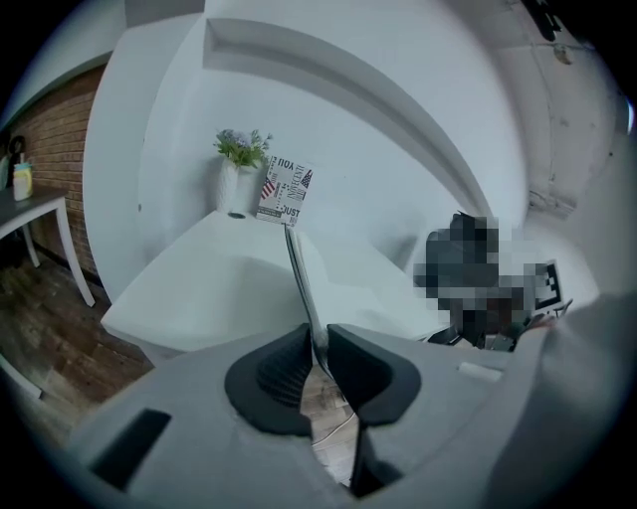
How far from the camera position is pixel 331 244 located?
0.628 metres

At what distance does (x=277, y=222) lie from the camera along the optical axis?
615 millimetres

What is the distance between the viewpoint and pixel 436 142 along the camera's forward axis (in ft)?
2.024

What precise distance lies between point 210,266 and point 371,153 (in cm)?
78.5

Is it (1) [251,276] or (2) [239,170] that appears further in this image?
(2) [239,170]

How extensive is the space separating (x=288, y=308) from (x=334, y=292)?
0.116m

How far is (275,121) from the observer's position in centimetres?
46.7

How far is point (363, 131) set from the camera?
56.7 cm

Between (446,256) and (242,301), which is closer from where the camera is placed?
(242,301)

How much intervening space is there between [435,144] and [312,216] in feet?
2.844

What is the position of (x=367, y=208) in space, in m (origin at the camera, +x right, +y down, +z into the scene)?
(0.261, -0.240, 0.763)

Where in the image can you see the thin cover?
(299, 278)

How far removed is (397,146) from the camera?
0.638 meters

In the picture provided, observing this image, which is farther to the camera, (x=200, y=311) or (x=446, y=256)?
(x=446, y=256)

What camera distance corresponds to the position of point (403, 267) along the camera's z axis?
1093 millimetres

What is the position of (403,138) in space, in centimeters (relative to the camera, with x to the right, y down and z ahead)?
(45.0, -61.1, 62.1)

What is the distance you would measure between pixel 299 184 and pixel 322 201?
6.03 inches

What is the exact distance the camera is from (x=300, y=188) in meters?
0.578
